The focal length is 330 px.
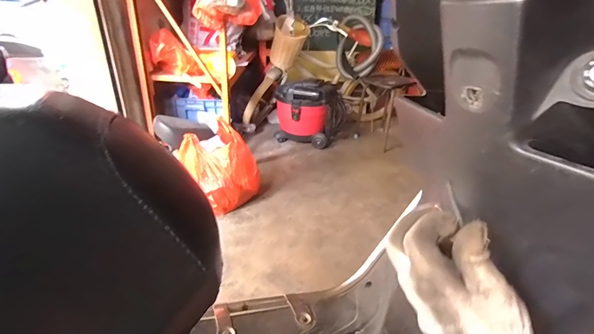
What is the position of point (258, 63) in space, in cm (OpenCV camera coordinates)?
(-31.4, -83.1, 266.0)

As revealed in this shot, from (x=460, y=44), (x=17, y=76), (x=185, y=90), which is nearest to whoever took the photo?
(x=460, y=44)

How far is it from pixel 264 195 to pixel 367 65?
106.4 centimetres

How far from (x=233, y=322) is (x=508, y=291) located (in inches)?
18.13

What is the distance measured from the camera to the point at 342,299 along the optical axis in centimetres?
68.1

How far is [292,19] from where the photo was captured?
1846 millimetres

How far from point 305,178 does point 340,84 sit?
3.303 ft

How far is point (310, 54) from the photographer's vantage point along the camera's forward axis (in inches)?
89.11

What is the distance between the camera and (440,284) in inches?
9.89

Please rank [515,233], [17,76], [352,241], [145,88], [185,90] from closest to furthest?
1. [515,233]
2. [352,241]
3. [145,88]
4. [185,90]
5. [17,76]

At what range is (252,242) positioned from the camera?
49.14 inches

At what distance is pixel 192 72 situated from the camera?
5.246 feet

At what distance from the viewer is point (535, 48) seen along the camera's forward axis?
0.259 metres

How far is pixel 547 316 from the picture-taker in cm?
35.8

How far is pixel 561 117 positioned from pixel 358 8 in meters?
2.362

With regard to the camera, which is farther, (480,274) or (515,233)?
(515,233)

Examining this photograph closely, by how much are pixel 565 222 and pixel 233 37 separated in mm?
2043

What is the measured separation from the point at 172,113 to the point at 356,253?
1235mm

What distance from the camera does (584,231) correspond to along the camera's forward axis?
291 millimetres

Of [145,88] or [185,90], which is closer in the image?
[145,88]

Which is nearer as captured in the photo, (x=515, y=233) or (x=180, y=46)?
(x=515, y=233)

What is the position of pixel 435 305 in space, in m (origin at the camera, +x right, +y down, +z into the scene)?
(0.106, 0.106, 0.253)

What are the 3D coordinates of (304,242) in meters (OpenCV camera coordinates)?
(0.029, 0.292, 1.269)
